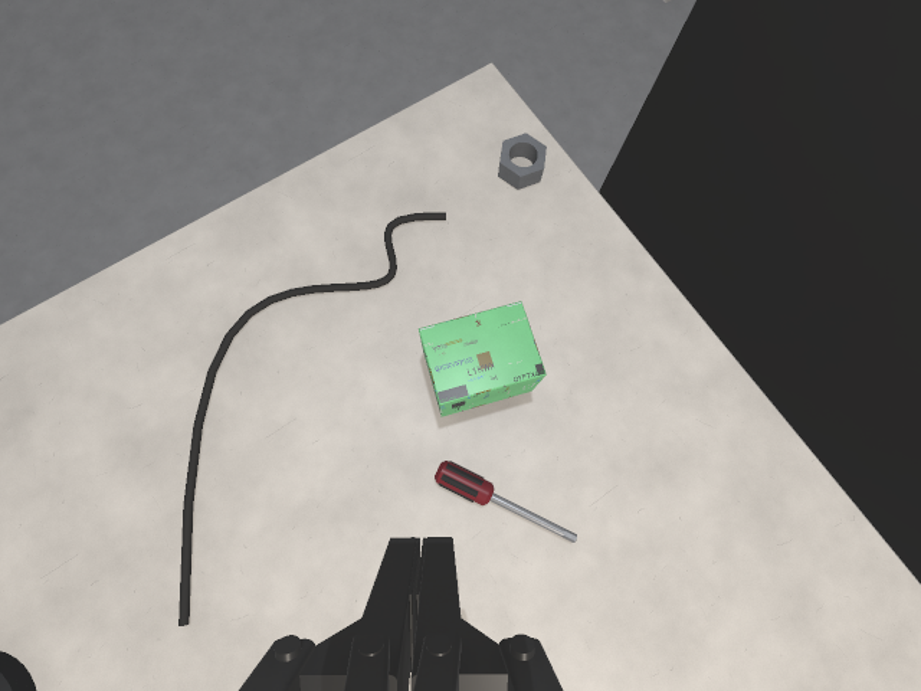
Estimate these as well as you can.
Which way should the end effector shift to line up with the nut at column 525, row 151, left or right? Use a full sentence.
To center on the nut at column 525, row 151, the arm must translate right.
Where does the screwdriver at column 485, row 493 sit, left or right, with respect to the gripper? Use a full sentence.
To grasp the screwdriver at column 485, row 493, the jaws have to slide right.
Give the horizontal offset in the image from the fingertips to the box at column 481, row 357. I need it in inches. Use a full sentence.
Laterally, the box at column 481, row 357 lies away from the gripper tips by 1.0 in right.
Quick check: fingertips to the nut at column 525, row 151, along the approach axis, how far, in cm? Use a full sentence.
In the pointing direction, the distance still to close between the jaws and the nut at column 525, row 151 is 35.4 cm.
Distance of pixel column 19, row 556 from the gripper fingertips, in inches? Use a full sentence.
Pixel column 19, row 556 is located 15.5 in from the end effector's fingertips.
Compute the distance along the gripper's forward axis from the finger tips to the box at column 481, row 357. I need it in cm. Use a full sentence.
Looking down the gripper's axis, the fingertips are behind the box at column 481, row 357 by 21.1 cm.
